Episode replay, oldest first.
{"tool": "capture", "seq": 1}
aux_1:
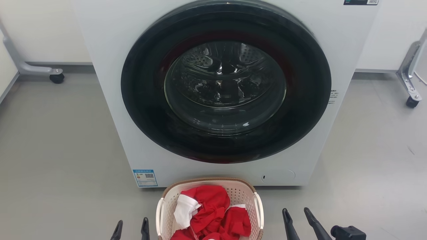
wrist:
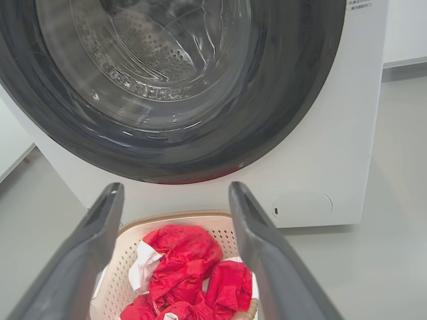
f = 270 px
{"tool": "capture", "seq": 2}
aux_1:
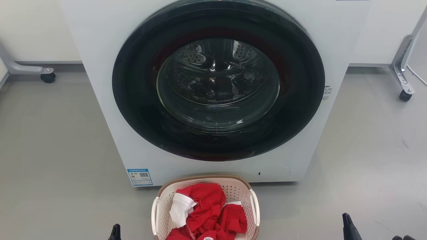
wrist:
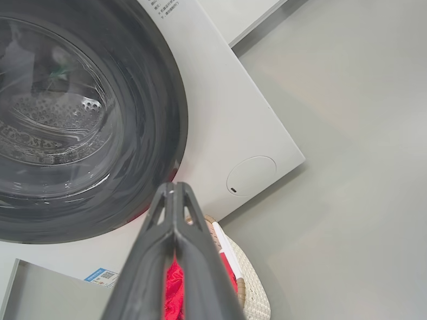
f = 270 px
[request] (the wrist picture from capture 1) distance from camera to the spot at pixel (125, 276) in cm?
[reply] 52.4 centimeters.
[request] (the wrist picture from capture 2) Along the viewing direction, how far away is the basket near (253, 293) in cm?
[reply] 43.9 centimeters.
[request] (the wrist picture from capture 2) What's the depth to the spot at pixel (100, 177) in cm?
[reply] 48.2 centimeters.
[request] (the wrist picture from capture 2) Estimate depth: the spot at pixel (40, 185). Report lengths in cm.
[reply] 47.5 centimeters.
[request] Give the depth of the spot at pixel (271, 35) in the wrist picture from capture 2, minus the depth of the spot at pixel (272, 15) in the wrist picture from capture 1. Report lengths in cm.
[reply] 78.5 centimeters.
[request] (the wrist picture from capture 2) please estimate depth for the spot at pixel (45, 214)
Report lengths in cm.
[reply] 47.8 centimeters.
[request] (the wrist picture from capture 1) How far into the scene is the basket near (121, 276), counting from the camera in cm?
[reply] 51.7 centimeters.
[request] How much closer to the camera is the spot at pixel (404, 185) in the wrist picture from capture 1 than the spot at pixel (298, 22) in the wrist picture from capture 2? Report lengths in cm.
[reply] 39.7 centimeters.
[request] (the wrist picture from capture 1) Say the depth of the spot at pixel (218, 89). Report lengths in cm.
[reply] 44.4 centimeters.
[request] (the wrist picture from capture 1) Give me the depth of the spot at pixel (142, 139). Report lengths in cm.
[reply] 47.8 centimeters.
